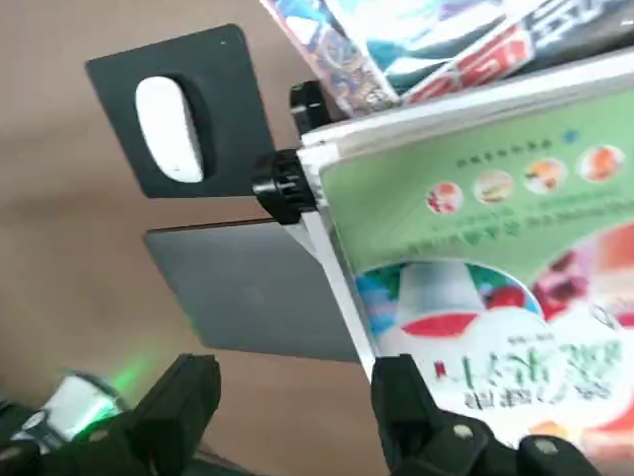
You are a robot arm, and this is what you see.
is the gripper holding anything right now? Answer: It doesn't look like it, the black fingers are open with nothing clearly gripped between them.
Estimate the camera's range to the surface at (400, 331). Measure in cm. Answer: 21.7 cm
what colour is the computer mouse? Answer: The mouse is white.
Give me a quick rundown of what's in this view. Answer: A mouse on a dark mouse pad and a closed grey laptop-like slab sit on a brownish surface. On the right there's a pale-framed item with a green front showing food pictures and Asian-language text, with shiny printed packaging above it and black knob-like parts on its left edge. Black gripper fingers show along the bottom, and a green glow is at the lower left.
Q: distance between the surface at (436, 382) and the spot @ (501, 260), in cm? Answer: 8.5 cm
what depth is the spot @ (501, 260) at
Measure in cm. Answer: 19.4 cm
